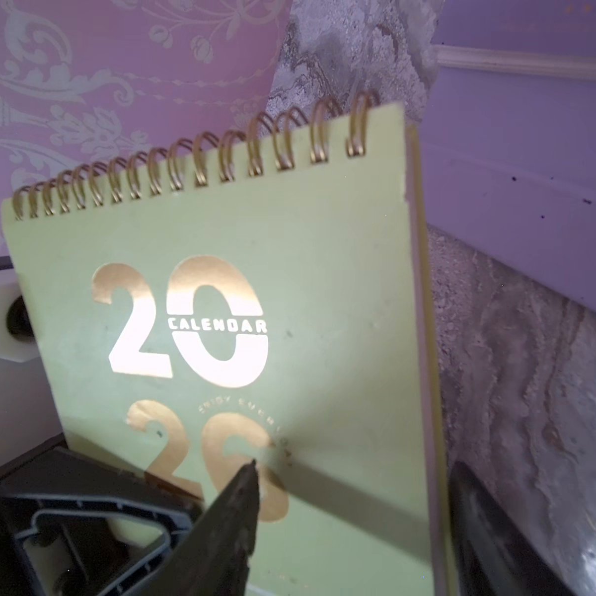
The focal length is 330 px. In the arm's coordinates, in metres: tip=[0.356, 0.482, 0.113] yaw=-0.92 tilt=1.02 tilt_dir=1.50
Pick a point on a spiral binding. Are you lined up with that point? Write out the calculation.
Spiral binding: pixel (81, 177)
Where the gripper would land if it went straight down: (349, 483)
Error right in the picture ≈ -0.050 m
Error up in the picture ≈ 0.083 m
Picture right, in the arm's axes = (cos(yaw), sin(yaw)) = (cos(-0.92), sin(-0.92)) = (0.606, -0.796)
Picture up, in the arm's axes = (-sin(yaw), cos(yaw)) = (0.796, 0.606)
Move = error right * picture right + error up * picture up = -0.050 * (0.606, -0.796) + 0.083 * (0.796, 0.606) = (0.036, 0.090) m
Target = tip + move = (0.356, 0.482) + (0.036, 0.090) = (0.392, 0.572) m
Length of the move = sqrt(0.036^2 + 0.090^2) = 0.097 m
Lined up (within 0.02 m)? 0.097 >= 0.02, so no
